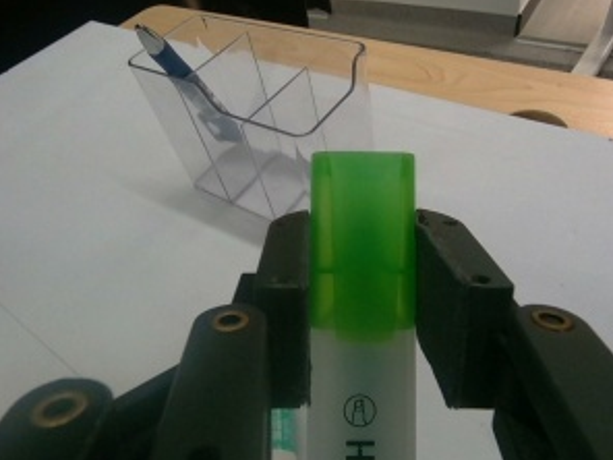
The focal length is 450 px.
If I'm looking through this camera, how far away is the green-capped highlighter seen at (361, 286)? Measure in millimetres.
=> 93 millimeters
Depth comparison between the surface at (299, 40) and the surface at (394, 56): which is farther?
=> the surface at (394, 56)
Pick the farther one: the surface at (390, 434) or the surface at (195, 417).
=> the surface at (390, 434)
